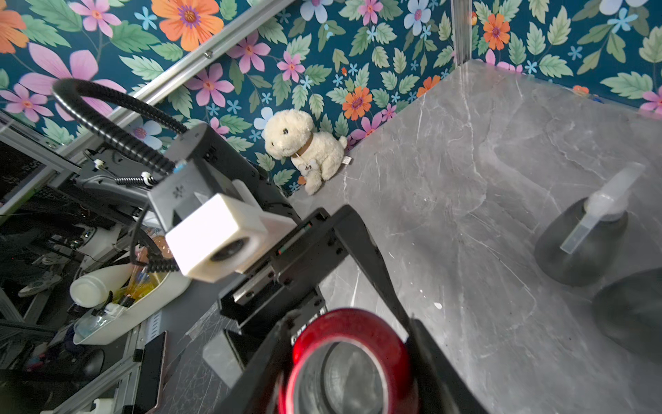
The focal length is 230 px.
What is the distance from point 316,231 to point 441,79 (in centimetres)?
83.6

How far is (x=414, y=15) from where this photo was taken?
639mm

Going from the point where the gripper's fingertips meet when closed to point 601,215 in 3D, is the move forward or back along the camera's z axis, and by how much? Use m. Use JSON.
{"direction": "forward", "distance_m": 0.132}

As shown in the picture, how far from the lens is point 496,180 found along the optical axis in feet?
1.592

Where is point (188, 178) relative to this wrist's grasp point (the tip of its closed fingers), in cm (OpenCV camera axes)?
(-7.6, -6.1, 1.8)

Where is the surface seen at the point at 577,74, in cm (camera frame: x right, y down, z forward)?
(52.4, -26.5, 51.6)

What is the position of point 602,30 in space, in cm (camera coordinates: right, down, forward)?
(49.6, -30.6, 44.1)

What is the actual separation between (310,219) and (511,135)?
56.2 cm

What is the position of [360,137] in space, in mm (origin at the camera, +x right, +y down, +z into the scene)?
(67, -207, 803)

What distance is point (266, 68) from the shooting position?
57.3 centimetres

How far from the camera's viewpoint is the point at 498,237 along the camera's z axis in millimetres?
426

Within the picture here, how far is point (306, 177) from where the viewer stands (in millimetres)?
682

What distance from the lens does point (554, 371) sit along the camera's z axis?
0.311m

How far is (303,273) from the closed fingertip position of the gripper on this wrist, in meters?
0.077

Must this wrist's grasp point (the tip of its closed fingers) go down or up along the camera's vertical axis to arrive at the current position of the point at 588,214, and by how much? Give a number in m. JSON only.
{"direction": "up", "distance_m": 0.039}

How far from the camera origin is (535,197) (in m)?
0.437

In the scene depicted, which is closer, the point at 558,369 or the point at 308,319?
the point at 308,319

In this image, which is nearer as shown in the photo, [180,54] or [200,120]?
[180,54]

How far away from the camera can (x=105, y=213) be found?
1.210ft

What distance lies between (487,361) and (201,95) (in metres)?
0.741

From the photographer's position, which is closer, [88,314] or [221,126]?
[221,126]

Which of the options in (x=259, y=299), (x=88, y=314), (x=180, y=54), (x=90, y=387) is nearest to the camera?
(x=259, y=299)

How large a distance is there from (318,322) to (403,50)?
0.782 m

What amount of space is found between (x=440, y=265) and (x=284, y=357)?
42.5 cm

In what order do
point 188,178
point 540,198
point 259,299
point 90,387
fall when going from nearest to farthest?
point 188,178 < point 259,299 < point 540,198 < point 90,387

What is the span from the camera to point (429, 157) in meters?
0.590

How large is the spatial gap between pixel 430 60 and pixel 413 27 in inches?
4.80
